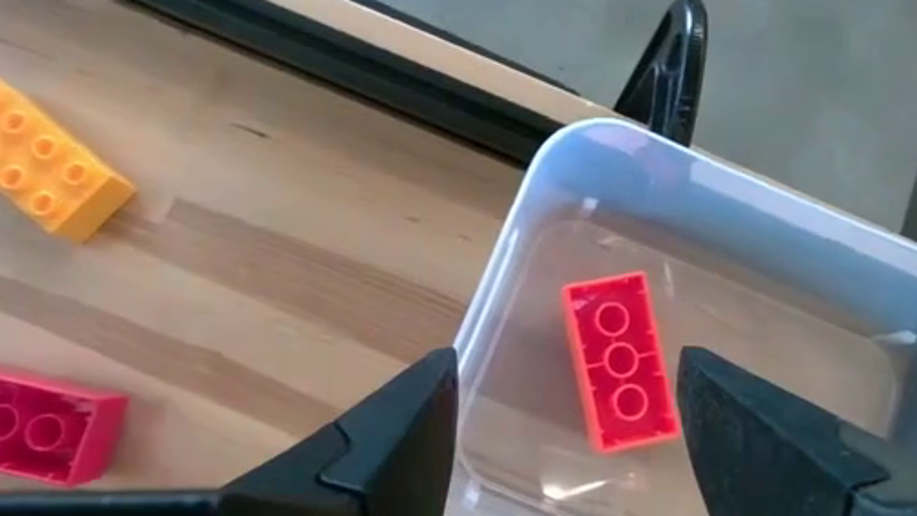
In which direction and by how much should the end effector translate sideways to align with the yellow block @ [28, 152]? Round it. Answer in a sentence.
The horizontal offset in the image from the tool tip to the yellow block @ [28, 152] is 20 centimeters to the left.
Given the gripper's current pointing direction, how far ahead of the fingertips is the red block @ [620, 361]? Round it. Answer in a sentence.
To be level with the red block @ [620, 361], the gripper must still advance 11 centimeters.
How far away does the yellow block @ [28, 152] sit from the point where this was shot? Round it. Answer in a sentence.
From where the picture was taken, the yellow block @ [28, 152] is about 23 centimeters away.
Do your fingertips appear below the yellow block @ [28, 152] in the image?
Yes.
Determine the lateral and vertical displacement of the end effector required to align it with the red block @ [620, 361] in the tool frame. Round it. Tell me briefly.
Go 3 centimeters to the right and 6 centimeters down.
